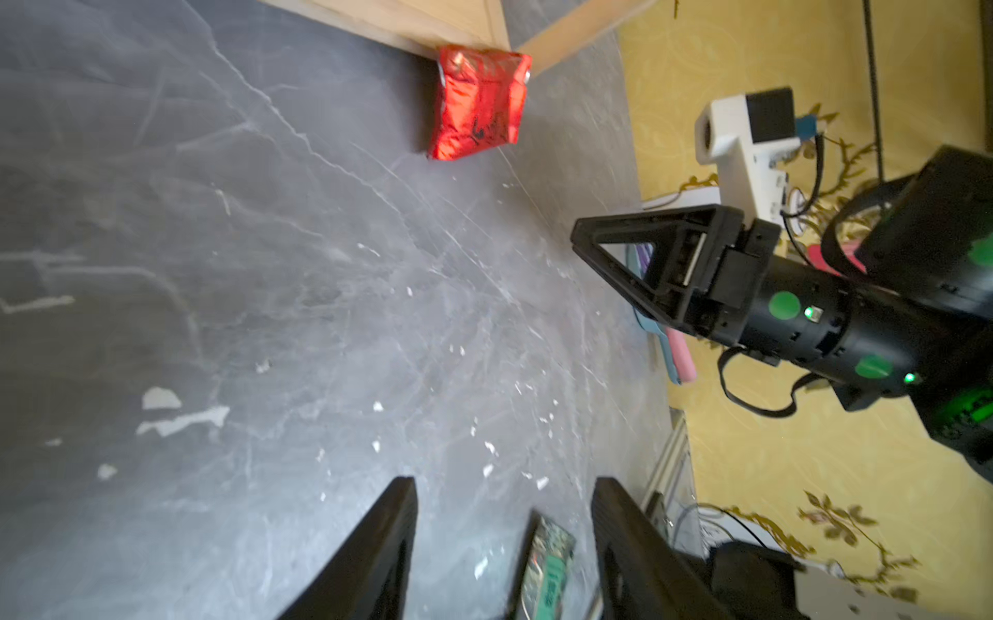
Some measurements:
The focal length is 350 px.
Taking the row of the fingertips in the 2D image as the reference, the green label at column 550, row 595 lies below it.
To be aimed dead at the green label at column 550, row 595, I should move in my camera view down.
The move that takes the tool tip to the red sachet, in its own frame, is 0.8 centimetres to the left, 10.5 centimetres up and 17.1 centimetres forward.
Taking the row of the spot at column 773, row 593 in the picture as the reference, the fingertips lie above it.
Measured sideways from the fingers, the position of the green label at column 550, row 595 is 3.9 centimetres to the right.
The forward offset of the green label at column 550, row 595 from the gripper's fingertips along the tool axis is 7.6 centimetres.
